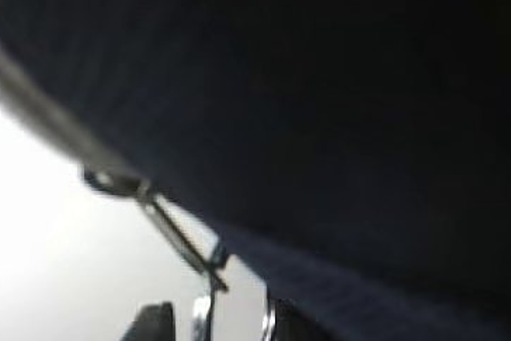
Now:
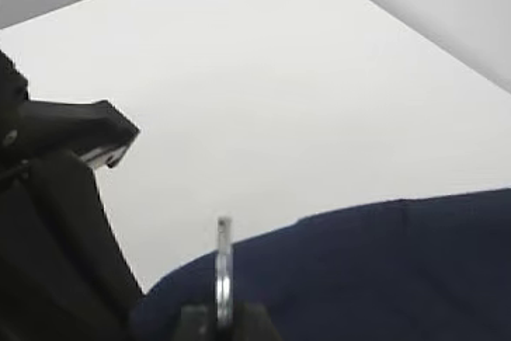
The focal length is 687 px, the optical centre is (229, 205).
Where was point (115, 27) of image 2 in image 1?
out of view
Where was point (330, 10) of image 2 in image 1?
out of view
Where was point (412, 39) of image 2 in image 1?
out of view
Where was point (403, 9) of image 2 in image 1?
out of view
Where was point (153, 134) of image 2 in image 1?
out of view
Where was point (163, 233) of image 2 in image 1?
out of view
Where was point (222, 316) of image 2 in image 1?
on the gripper
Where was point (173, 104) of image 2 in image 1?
out of view
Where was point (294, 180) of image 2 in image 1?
out of view
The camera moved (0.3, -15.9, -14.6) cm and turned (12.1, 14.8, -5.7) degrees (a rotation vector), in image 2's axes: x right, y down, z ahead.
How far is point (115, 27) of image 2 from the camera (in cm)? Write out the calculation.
Match in image 1: out of view, so can't triangulate
Depth ≈ 75.2 cm
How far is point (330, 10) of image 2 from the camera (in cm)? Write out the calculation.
Match in image 1: out of view, so can't triangulate
Depth ≈ 72.0 cm
